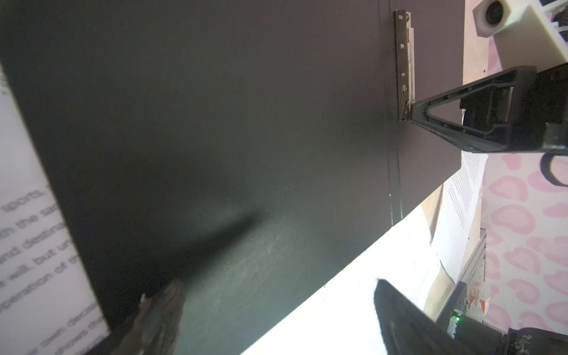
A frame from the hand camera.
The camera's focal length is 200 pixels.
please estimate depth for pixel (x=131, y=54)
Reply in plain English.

Around 8.1 cm.

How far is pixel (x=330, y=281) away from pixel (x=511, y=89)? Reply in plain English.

About 21.8 cm.

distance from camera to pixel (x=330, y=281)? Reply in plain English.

Maybe 17.0 cm.

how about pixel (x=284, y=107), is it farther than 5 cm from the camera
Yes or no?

yes

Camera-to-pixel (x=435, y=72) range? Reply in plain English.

I'd say 25.7 cm.

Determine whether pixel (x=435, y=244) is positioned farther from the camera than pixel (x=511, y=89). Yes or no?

yes

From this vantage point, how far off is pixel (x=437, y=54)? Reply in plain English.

The depth is 25.8 cm.

